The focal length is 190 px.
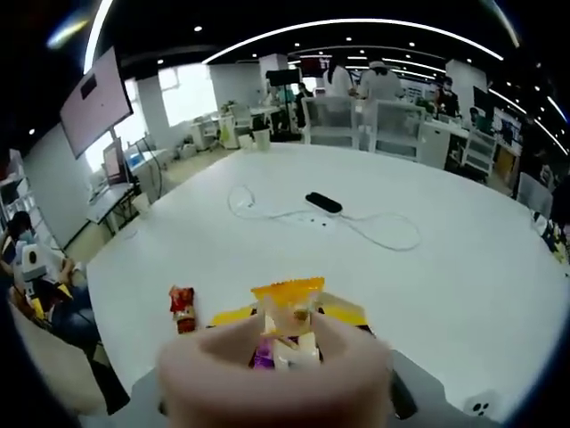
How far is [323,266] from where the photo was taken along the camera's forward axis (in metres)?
0.359

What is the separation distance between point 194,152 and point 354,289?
15.972 ft

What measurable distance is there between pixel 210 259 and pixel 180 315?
166 millimetres

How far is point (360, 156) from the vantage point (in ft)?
2.564

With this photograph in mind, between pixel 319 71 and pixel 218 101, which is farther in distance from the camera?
pixel 218 101

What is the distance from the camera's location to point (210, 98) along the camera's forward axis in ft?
13.712

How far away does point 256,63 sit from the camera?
4.702 m

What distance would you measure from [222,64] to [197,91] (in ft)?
4.048

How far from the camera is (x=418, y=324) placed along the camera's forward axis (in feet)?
0.742

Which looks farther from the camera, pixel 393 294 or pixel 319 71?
pixel 319 71

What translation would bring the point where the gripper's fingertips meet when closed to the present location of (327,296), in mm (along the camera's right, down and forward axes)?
(50, 64, 148)

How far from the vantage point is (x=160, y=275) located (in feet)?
1.221

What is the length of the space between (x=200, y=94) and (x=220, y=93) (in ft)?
2.089

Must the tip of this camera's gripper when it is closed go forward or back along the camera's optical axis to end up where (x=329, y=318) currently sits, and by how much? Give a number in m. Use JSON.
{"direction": "back", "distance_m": 0.040}

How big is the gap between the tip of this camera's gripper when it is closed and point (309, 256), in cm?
25.8

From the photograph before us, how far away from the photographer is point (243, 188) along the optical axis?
2.132 feet

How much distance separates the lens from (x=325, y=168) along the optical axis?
0.706m

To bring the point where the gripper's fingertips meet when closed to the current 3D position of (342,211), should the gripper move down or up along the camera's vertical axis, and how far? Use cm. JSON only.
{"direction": "up", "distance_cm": 7.8}

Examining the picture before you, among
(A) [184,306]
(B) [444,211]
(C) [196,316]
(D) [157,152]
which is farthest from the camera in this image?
(D) [157,152]

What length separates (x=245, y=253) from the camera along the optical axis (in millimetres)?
409

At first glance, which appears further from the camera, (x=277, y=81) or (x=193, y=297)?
(x=277, y=81)

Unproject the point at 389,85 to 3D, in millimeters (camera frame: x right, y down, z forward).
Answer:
(903, -1205, 1175)

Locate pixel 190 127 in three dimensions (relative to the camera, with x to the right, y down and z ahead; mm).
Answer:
(-2462, -2344, 3856)

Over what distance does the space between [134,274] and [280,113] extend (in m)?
3.965

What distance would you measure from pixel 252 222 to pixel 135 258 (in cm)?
39.0

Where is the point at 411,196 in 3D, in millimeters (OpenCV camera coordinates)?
(389, -75, 504)

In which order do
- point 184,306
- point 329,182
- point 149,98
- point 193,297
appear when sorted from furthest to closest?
point 149,98 → point 329,182 → point 193,297 → point 184,306
